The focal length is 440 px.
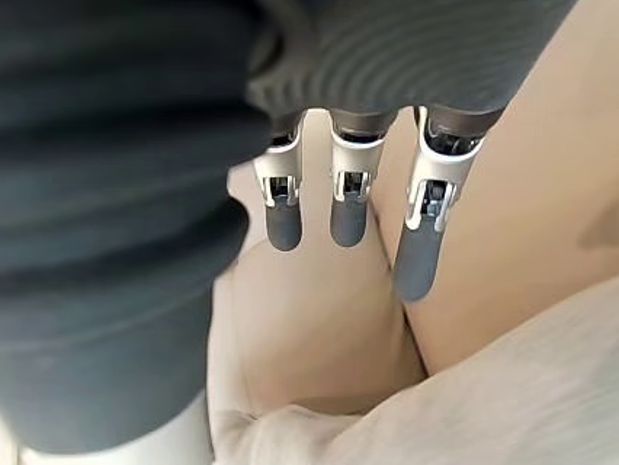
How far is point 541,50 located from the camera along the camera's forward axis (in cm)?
7.9

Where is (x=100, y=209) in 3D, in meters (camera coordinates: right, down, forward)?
(-0.023, -0.002, 0.051)

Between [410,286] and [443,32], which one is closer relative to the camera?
[443,32]

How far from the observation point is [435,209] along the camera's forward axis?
0.150 m

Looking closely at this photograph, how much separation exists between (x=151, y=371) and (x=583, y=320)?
0.438 feet

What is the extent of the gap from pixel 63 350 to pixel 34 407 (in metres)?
0.012

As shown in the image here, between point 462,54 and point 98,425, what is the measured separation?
3.13 inches

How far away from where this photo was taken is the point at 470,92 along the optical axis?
0.275 ft

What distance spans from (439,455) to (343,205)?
0.330 ft

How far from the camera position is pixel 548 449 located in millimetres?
124

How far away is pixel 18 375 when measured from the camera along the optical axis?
0.180 feet

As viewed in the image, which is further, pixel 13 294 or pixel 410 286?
pixel 410 286

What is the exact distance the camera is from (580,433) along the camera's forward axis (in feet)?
0.391

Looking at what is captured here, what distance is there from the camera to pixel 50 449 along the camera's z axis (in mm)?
63

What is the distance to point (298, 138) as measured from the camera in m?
0.144

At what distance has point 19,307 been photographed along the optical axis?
1.96 inches

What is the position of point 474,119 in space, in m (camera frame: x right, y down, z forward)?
(0.039, -0.026, 0.106)

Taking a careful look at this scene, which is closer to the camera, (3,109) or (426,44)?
(3,109)

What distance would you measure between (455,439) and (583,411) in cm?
4.7

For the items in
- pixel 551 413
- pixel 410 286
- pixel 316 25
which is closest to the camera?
pixel 316 25

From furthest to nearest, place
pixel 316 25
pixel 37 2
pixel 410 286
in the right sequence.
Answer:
pixel 410 286 > pixel 316 25 > pixel 37 2

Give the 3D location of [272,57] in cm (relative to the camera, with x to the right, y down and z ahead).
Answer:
(-0.5, -2.4, 6.3)

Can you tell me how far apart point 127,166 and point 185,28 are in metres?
0.016
